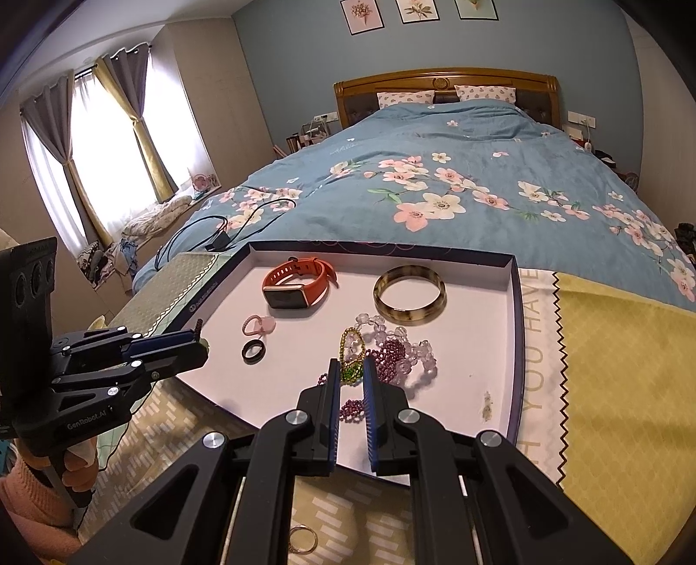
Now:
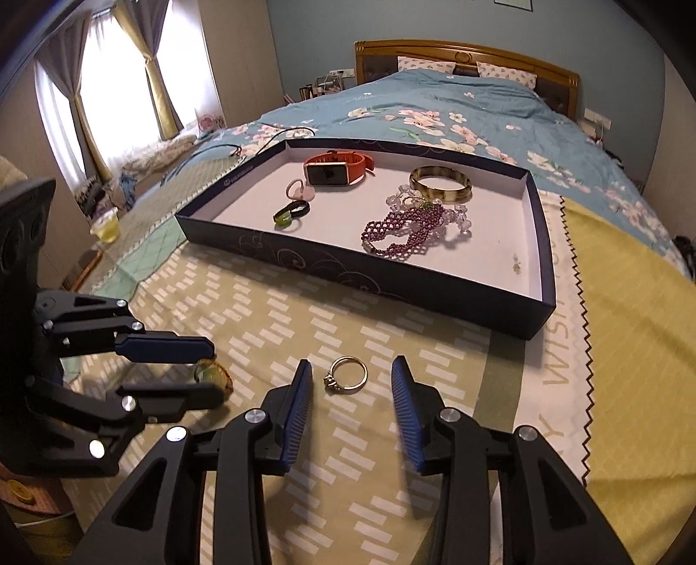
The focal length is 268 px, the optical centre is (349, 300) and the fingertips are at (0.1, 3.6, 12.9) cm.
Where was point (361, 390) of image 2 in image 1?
[312, 552]
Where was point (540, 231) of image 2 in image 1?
[518, 354]
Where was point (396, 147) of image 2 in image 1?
[359, 248]
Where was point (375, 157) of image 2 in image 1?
[337, 262]
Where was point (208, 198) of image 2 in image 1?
[175, 331]
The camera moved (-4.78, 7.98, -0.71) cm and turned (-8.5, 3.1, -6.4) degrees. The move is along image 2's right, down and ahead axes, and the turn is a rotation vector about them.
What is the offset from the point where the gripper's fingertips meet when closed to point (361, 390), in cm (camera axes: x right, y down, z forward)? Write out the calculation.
Same point in image 1: (312, 552)
Lens distortion: too large to triangulate
Depth by eye ≈ 12.5 cm
Right of the camera ≈ 0.6 cm
Down from the camera ≈ 4.4 cm
Offset = (right, down, depth) - fingertips = (0.6, 4.4, 12.5) - (0.1, 3.6, 12.9) = (0.5, 0.8, -0.4) cm
If I closed now, would that point be between the fingertips? yes
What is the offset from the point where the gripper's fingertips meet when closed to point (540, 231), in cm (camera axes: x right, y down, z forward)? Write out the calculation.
Same point in image 1: (518, 354)
Lens distortion: too large to triangulate
Depth by eye ≈ 15.2 cm
Right of the camera ≈ 13.8 cm
Down from the camera ≈ -5.0 cm
Offset = (right, down, depth) - fingertips = (13.8, -5.0, 15.2) - (0.1, 3.6, 12.9) = (13.7, -8.6, 2.3) cm
If I closed now, would that point be between the fingertips? no
